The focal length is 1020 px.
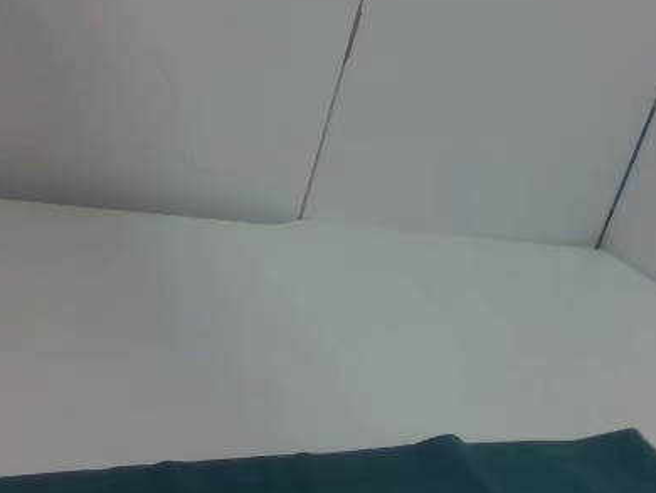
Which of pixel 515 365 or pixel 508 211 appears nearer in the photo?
pixel 515 365

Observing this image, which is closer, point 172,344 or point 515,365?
point 172,344

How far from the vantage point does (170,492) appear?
1.656 feet

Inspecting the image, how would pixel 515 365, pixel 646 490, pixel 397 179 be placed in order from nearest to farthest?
pixel 646 490, pixel 515 365, pixel 397 179

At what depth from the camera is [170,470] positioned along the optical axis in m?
0.523

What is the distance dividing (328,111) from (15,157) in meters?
0.275

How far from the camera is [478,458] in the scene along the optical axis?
623mm

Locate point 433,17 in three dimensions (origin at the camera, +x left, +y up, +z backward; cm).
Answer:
(-9.3, 20.4, -92.0)

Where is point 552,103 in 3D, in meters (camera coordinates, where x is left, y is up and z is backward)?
(-0.219, 0.140, -1.019)

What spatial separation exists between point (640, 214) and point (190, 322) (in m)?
0.586

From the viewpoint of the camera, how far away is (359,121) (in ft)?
3.063

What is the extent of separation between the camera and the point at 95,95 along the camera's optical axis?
819 millimetres

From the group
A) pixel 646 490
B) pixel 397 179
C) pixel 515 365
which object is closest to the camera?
pixel 646 490

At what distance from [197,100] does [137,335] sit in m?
0.275

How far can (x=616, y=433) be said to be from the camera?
2.328 ft

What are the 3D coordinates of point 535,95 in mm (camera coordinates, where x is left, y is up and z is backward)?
(-200, 147, -1006)

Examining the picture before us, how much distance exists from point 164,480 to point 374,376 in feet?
0.703

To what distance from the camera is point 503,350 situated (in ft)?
2.610

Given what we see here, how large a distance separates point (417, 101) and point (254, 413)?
43.8cm

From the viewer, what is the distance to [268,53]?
0.867m

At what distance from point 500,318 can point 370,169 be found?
0.645 ft

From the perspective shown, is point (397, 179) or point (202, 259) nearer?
point (202, 259)

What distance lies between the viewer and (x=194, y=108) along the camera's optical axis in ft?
2.820
